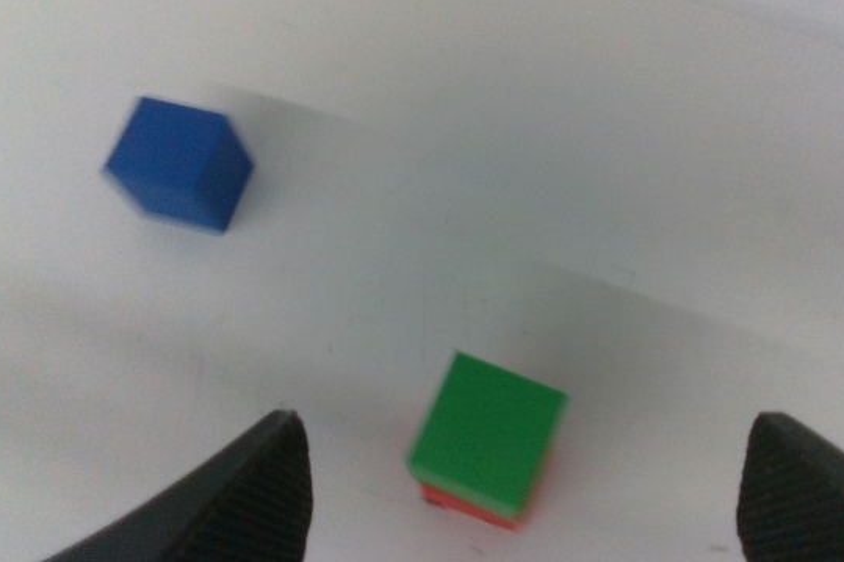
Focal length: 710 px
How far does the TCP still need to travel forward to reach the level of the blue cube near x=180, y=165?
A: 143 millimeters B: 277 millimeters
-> B: 277 millimeters
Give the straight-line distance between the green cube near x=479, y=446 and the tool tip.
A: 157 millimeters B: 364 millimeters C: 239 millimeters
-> A: 157 millimeters
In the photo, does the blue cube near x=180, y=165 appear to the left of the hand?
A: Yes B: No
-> A: Yes
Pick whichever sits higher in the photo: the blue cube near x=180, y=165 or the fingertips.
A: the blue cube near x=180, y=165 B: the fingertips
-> A: the blue cube near x=180, y=165
